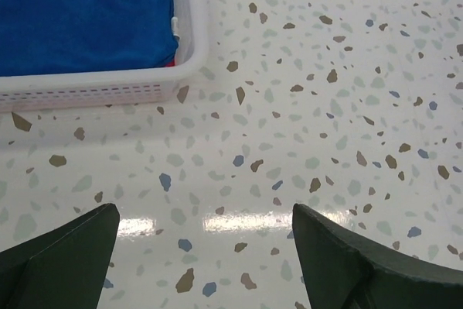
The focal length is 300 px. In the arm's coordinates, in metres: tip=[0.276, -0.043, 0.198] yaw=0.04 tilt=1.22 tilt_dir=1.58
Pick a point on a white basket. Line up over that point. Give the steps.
White basket: pixel (8, 90)
Going straight down, the gripper lands at: (196, 248)
Error right in the picture ≈ -0.164 m
Error up in the picture ≈ 0.118 m
Picture right, in the arm's axes = (cos(yaw), sin(yaw)) = (cos(0.04), sin(0.04)) = (0.999, 0.040)
Picture up, in the arm's axes = (-sin(yaw), cos(yaw)) = (-0.040, 0.999)
Move = error right * picture right + error up * picture up = -0.164 * (0.999, 0.040) + 0.118 * (-0.040, 0.999) = (-0.169, 0.111) m
New position = tip + move = (0.276, -0.043) + (-0.169, 0.111) = (0.107, 0.068) m
Length of the move = sqrt((-0.169)^2 + 0.111^2) = 0.202 m
Already lined up (within 0.02 m)? 0.202 >= 0.02, so no
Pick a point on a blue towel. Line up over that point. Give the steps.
Blue towel: pixel (35, 24)
Going straight down, the gripper lands at: (196, 248)
Error right in the picture ≈ -0.197 m
Error up in the picture ≈ 0.249 m
Picture right, in the arm's axes = (cos(yaw), sin(yaw)) = (cos(0.04), sin(0.04)) = (0.999, 0.040)
Picture up, in the arm's axes = (-sin(yaw), cos(yaw)) = (-0.040, 0.999)
Move = error right * picture right + error up * picture up = -0.197 * (0.999, 0.040) + 0.249 * (-0.040, 0.999) = (-0.207, 0.241) m
New position = tip + move = (0.276, -0.043) + (-0.207, 0.241) = (0.069, 0.198) m
Length of the move = sqrt((-0.207)^2 + 0.241^2) = 0.318 m
Already lined up (within 0.02 m)? 0.318 >= 0.02, so no
